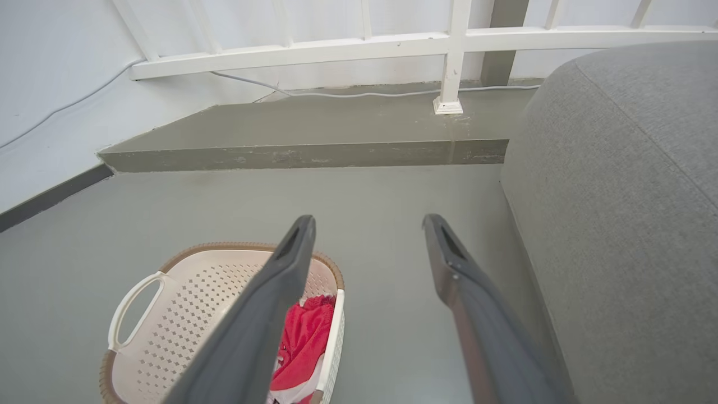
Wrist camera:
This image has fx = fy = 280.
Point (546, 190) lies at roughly 13 inches from the camera.
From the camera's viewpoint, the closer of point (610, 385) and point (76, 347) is point (610, 385).
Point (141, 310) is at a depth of 20 inches.
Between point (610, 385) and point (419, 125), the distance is 24 inches.
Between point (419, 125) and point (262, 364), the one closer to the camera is point (262, 364).
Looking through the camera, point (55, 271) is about 24 inches away.
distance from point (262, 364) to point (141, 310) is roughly 24 inches
